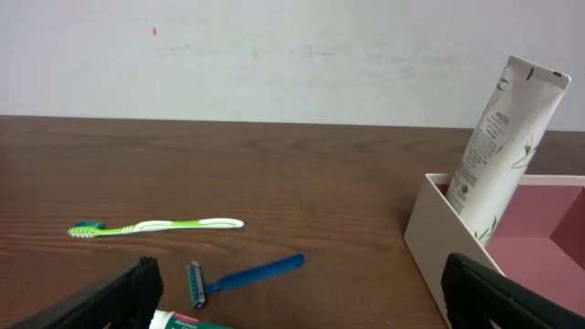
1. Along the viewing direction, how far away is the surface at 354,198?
Its depth is about 0.415 meters.
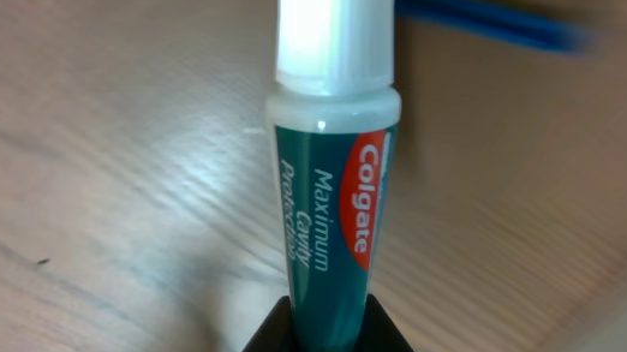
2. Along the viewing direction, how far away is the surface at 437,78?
Its depth is about 0.177 meters.
